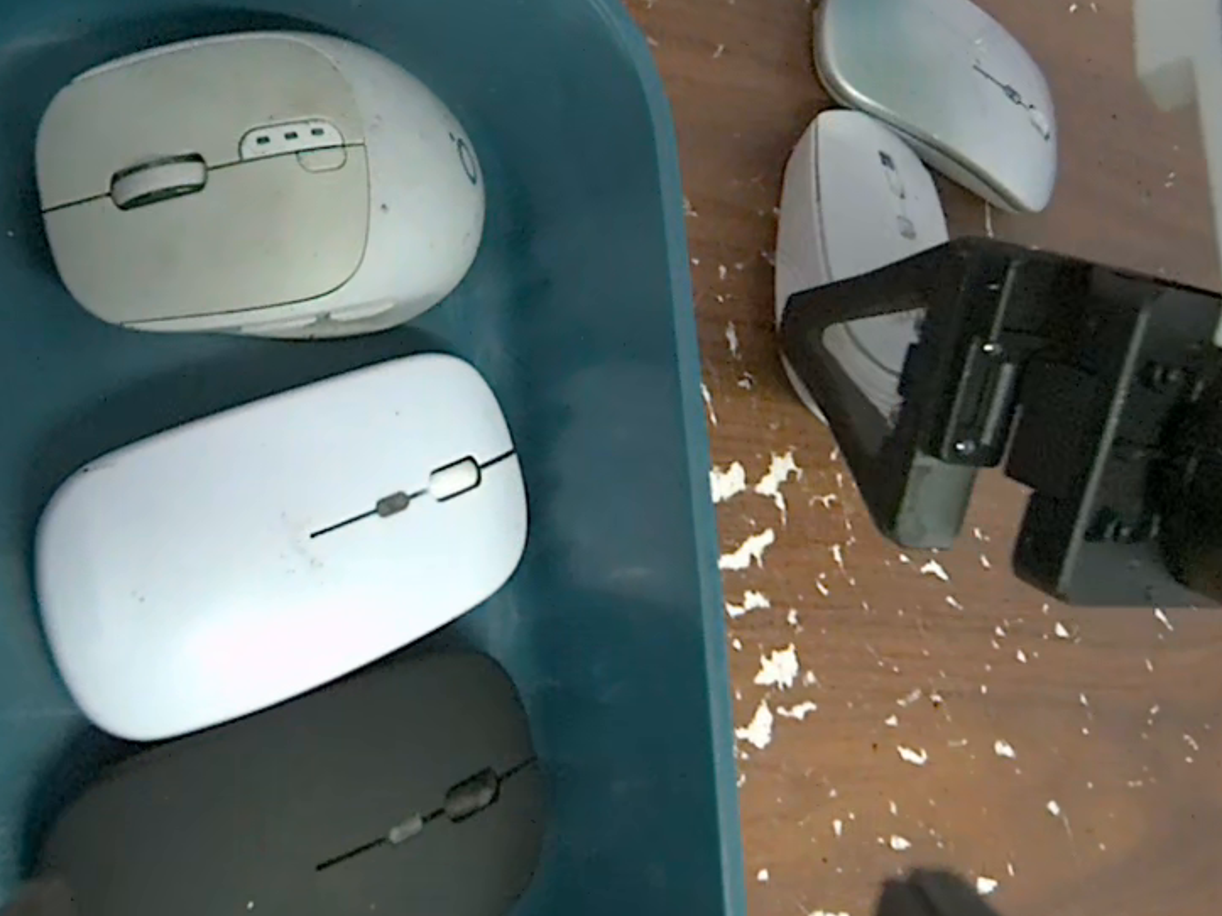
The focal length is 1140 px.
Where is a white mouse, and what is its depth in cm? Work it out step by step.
Location: (286, 536)
Endpoints: (45, 631), (516, 460)
Apparent size = sqrt((516 - 45)^2 + (631 - 460)^2) = 501 px
True size: about 10.7 cm
Distance = focal length * true size / apparent size = 1140 * 10.7 / 501 = 24.3 cm
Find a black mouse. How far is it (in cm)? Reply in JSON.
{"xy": [308, 845], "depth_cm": 22.1}
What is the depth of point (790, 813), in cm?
31.1
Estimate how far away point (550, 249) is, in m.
0.27
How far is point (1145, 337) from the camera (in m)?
0.23
